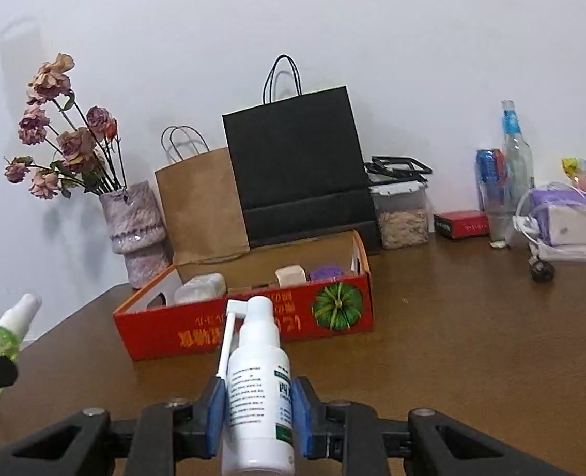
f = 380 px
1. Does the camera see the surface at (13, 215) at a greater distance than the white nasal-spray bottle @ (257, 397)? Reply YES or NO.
YES
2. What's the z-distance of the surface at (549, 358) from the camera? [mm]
Somewhere near 292 mm.
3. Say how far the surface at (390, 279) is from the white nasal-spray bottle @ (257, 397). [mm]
Straight line: 483 mm.
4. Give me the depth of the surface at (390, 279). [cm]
58.0 cm or so.
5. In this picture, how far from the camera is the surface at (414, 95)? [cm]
Looks like 75.5 cm.
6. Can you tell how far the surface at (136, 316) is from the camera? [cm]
Roughly 44.9 cm from the viewpoint.
